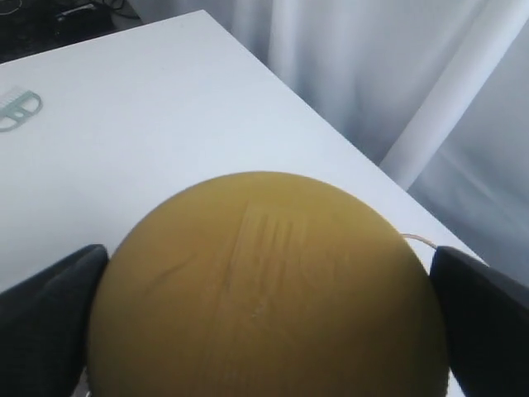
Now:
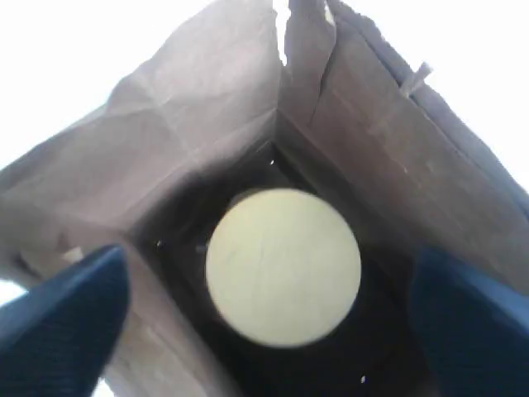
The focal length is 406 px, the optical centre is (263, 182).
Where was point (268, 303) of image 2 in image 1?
out of view
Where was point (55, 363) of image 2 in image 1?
on the gripper
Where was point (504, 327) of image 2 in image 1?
on the gripper
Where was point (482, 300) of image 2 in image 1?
on the gripper
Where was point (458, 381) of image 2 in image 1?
on the gripper
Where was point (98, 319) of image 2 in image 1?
on the gripper
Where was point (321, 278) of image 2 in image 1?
out of view
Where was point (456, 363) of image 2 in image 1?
on the gripper
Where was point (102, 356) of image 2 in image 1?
on the gripper
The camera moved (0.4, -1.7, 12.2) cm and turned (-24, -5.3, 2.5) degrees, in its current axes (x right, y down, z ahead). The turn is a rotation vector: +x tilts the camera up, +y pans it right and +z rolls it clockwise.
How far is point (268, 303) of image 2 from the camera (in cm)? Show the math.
In image 1: out of view, so can't triangulate
Depth by eye ~ 23.9 cm
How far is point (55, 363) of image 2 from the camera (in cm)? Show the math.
In image 1: it moves with the camera, so can't triangulate
Depth by eye ~ 6.0 cm
